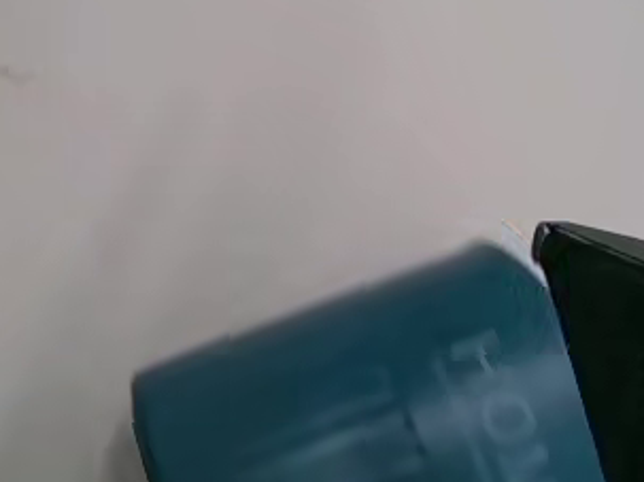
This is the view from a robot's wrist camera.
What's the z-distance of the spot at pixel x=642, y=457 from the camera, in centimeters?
I'd estimate 8.6 centimeters.
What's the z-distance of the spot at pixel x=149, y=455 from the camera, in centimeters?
I'd estimate 17.2 centimeters.
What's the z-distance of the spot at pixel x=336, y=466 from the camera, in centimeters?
I'd estimate 17.2 centimeters.
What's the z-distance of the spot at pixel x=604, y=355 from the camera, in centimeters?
I'd estimate 9.3 centimeters.
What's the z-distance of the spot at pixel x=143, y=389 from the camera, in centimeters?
I'd estimate 18.5 centimeters.
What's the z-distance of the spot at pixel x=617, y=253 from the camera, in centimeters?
I'd estimate 9.0 centimeters.
